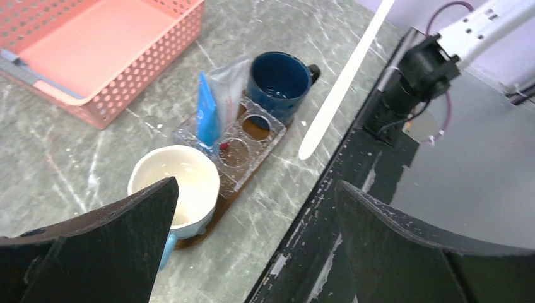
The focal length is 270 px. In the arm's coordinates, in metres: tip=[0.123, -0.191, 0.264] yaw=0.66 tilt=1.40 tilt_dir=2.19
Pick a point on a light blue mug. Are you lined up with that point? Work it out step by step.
Light blue mug: at (179, 161)
Where the gripper would land if lowered vertically: (221, 255)
Error right in the image: about -0.059 m
Error up in the image: about 0.071 m
Image right, in the arm's axes = (cos(yaw), sin(yaw)) = (cos(0.66), sin(0.66)) = (0.790, 0.613)
Image up, in the arm's axes = (-sin(yaw), cos(yaw)) = (-0.613, 0.790)
Move = error right * image right + error up * image up = -0.059 * (0.790, 0.613) + 0.071 * (-0.613, 0.790) = (-0.090, 0.020) m
New position = tip + move = (0.123, -0.191) + (-0.090, 0.020) = (0.033, -0.171) m
Distance to move = sqrt((-0.090)^2 + 0.020^2) = 0.092 m
Lined up (within 0.02 m)? 0.092 >= 0.02, so no
